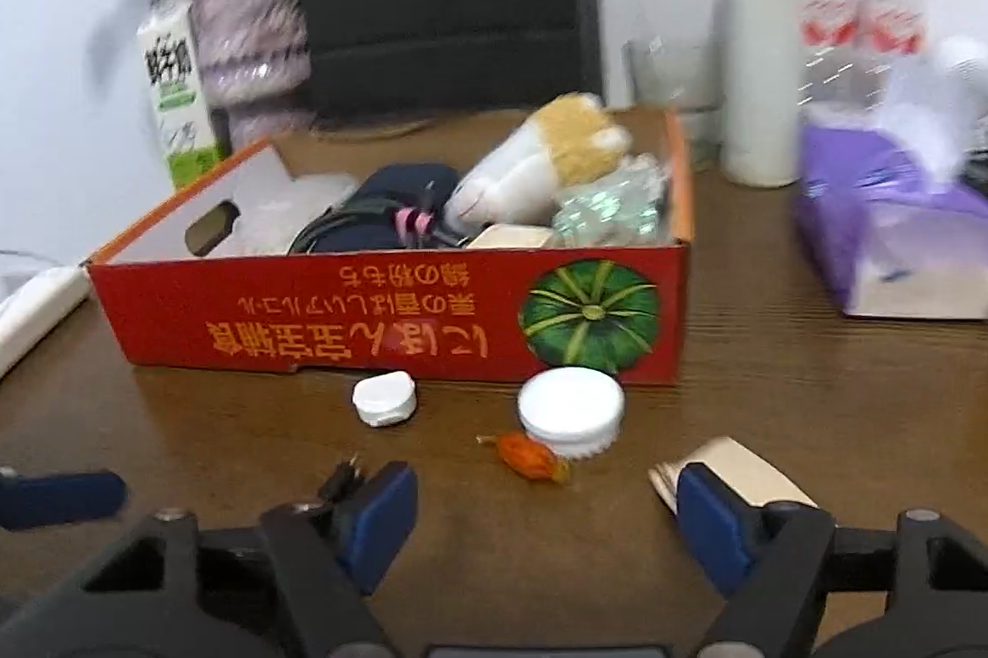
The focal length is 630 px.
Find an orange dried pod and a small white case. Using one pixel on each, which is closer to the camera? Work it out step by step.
Orange dried pod: at (530, 456), depth: about 23.2 cm
Small white case: at (384, 399), depth: about 26.4 cm
Depths: 23.2 < 26.4
Closer: orange dried pod
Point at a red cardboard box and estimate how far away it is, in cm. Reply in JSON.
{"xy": [344, 321], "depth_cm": 27.7}
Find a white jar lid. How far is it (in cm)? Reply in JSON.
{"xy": [570, 406], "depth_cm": 24.4}
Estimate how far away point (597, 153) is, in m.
0.350
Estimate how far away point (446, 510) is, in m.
0.226
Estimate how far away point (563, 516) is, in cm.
22.0
